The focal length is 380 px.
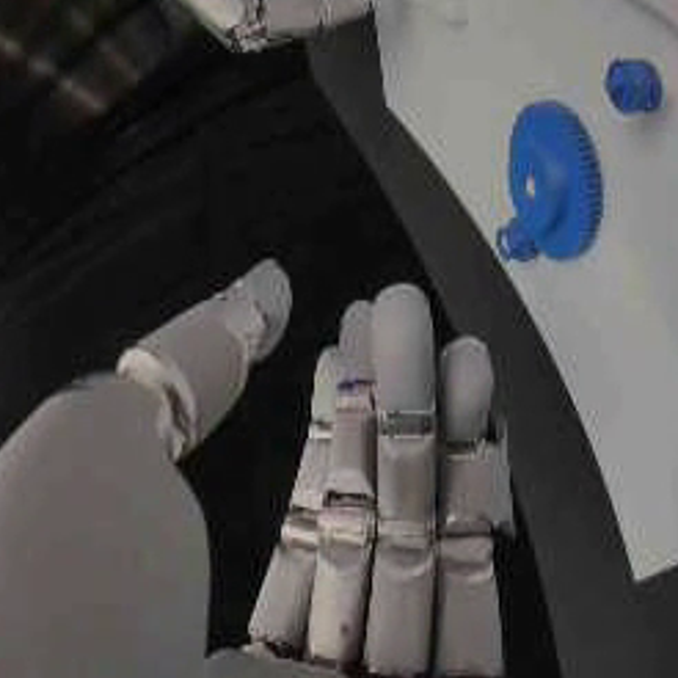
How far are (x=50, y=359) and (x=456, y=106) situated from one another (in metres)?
1.170

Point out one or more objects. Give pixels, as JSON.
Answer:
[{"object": "gear", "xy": [547, 177]}]

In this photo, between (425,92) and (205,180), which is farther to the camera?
(205,180)

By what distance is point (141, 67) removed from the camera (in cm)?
100.7

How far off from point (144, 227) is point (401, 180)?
0.892 m

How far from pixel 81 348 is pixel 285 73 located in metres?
0.986

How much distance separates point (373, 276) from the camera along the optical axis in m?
0.845

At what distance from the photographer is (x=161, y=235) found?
1015 mm

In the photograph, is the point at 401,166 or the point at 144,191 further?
the point at 144,191

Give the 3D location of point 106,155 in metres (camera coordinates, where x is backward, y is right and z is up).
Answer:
(-1.149, -0.796, 0.582)

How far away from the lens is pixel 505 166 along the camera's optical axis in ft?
0.727

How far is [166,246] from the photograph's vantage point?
3.253ft

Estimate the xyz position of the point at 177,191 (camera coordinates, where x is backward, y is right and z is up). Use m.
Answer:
(-1.080, -0.478, 0.388)

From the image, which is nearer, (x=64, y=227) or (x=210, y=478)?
(x=210, y=478)

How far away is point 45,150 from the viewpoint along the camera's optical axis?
3.296ft

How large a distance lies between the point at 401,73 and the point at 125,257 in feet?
3.198

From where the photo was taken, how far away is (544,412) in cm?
26.2

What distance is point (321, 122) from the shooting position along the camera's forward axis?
1.089 m
